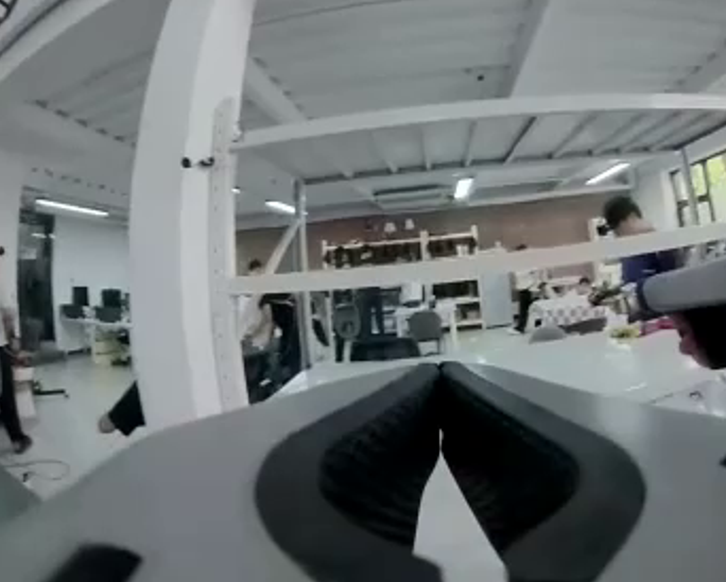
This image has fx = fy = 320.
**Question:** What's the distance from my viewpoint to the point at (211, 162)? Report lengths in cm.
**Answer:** 90.6 centimetres.

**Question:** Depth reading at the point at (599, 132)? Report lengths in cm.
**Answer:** 89.3 centimetres.

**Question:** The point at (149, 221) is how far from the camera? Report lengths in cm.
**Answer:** 86.7 centimetres.

